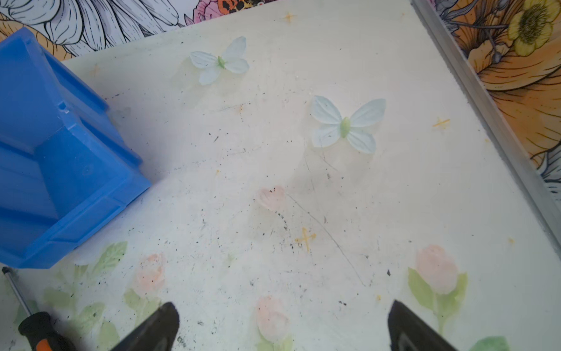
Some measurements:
So how far away from us is point (381,132) in this picture (cm)?
Roughly 30.0 centimetres.
So how far away from us is point (477,296) in this picture (cm)?
Roughly 21.3 centimetres.
So how far away from us is point (178,226) in this picture (cm)?
Roughly 28.5 centimetres.
